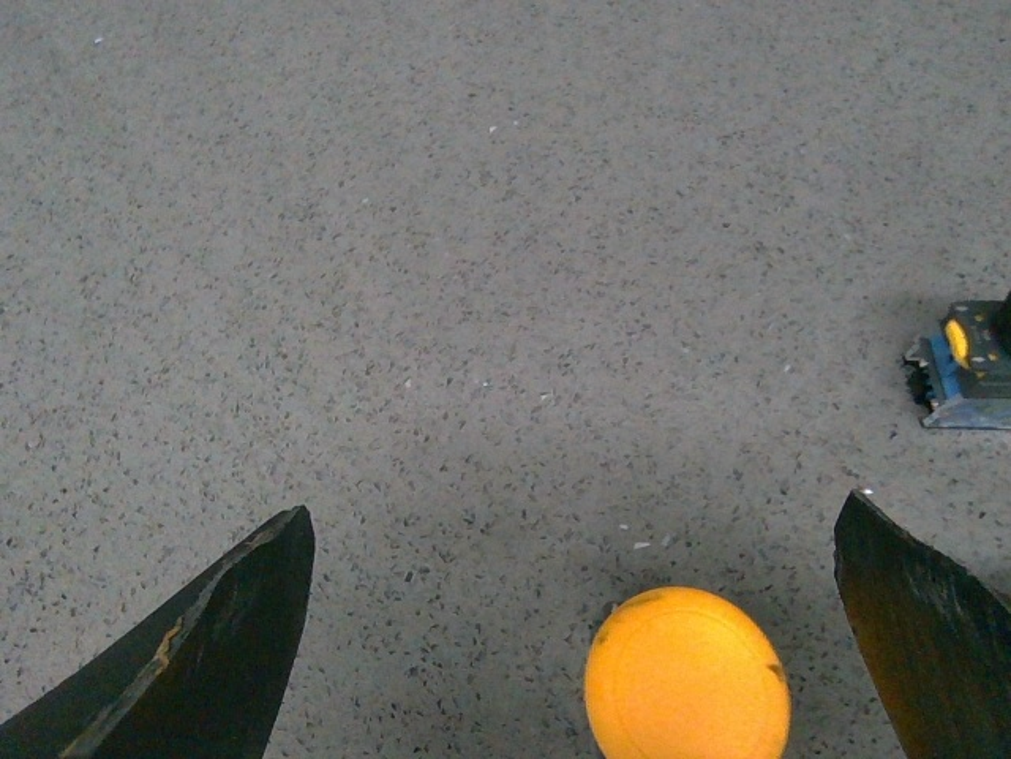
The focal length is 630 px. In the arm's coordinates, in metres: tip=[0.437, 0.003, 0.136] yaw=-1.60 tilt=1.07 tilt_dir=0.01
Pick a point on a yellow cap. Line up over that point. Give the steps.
Yellow cap: at (687, 675)
Where the gripper would land: (552, 628)
Gap right in the image ≈ 0.023 m
Gap up in the image ≈ -0.021 m
Image right, in the arm's axes = (cos(yaw), sin(yaw)) = (cos(-1.60), sin(-1.60)) = (-0.029, -1.000)
Image up, in the arm's axes = (-sin(yaw), cos(yaw)) = (1.000, -0.029)
Move = gap right * image right + gap up * image up = 0.023 * (-0.029, -1.000) + (-0.021) * (1.000, -0.029) = (-0.022, -0.022) m
New position = tip + move = (0.437, 0.003) + (-0.022, -0.022) = (0.415, -0.019) m
Distance to move = sqrt((-0.022)^2 + (-0.022)^2) = 0.031 m
Lined up before the move (within 0.02 m)? 0.031 >= 0.02, so no
